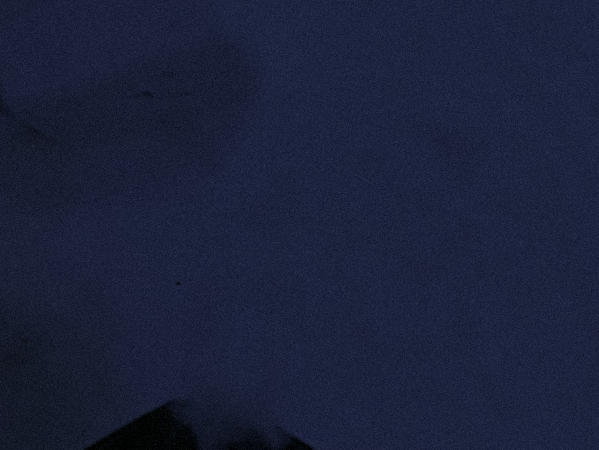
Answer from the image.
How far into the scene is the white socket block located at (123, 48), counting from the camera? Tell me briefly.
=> Approximately 176 millimeters.
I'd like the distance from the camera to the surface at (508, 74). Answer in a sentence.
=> I'd say 192 millimeters.
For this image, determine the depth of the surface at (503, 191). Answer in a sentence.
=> It's about 190 millimeters away.
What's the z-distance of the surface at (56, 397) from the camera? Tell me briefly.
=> Roughly 195 millimeters.
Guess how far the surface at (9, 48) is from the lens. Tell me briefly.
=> Maybe 180 millimeters.
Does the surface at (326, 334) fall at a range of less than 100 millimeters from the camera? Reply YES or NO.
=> NO.
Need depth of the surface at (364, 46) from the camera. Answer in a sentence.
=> It's roughly 196 millimeters from the lens.
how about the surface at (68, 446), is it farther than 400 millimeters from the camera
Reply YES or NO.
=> NO.
